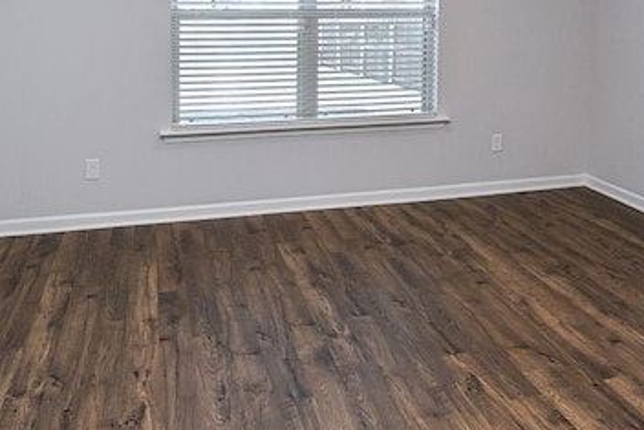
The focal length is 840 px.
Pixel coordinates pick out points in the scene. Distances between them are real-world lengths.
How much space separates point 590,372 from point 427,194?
267 cm

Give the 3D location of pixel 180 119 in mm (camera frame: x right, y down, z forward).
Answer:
(-859, -582, 5135)

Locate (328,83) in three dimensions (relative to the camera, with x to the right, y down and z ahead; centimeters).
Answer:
(4, -85, 536)

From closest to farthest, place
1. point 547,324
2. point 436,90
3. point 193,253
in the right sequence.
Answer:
point 547,324, point 193,253, point 436,90

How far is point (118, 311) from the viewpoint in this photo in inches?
150

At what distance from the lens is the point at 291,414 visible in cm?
287

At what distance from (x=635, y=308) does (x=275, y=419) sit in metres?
1.82

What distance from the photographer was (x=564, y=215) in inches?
207

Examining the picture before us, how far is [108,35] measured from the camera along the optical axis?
16.1 feet

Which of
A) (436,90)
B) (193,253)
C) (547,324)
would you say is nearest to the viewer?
(547,324)

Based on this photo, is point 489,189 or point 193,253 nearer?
point 193,253

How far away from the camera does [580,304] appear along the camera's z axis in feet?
12.4

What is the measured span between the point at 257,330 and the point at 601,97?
3.34 meters

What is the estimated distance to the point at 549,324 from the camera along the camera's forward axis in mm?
3572

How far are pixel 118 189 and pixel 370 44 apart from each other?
1826 millimetres

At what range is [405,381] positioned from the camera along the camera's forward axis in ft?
10.1

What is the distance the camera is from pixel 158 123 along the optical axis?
5.09 m

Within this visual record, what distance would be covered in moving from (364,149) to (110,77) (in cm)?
166

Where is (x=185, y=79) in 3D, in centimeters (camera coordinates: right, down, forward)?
(-82, -82, 508)

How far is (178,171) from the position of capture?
5.20m

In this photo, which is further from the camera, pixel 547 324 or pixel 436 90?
pixel 436 90

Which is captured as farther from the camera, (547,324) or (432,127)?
(432,127)

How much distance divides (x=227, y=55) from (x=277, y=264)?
145 cm
